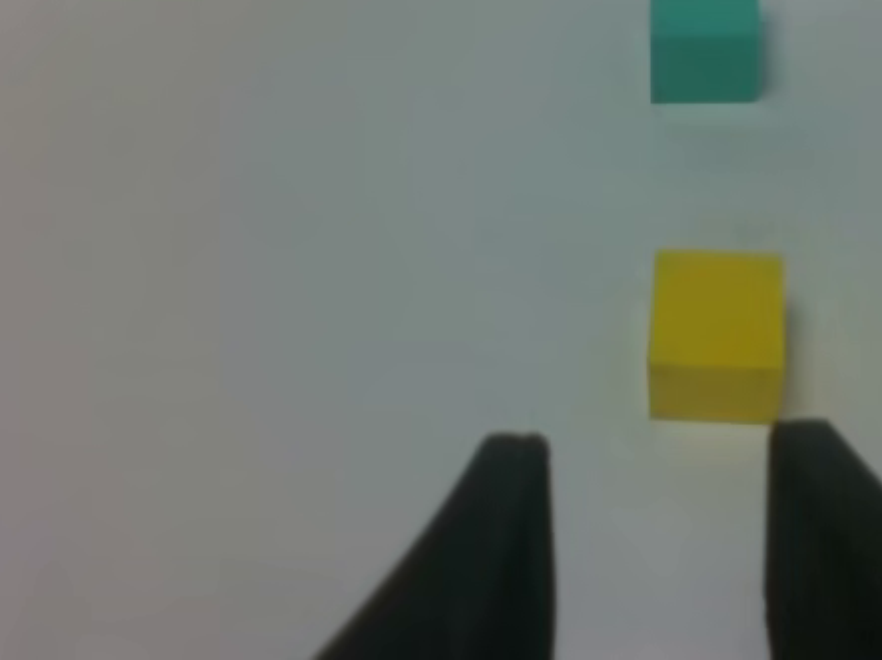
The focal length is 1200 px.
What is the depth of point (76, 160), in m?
0.43
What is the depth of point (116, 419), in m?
0.36
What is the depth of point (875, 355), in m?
0.37
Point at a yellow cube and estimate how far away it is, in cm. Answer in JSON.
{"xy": [717, 333], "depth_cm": 34.2}
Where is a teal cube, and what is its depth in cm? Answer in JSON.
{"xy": [703, 28], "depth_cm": 41.2}
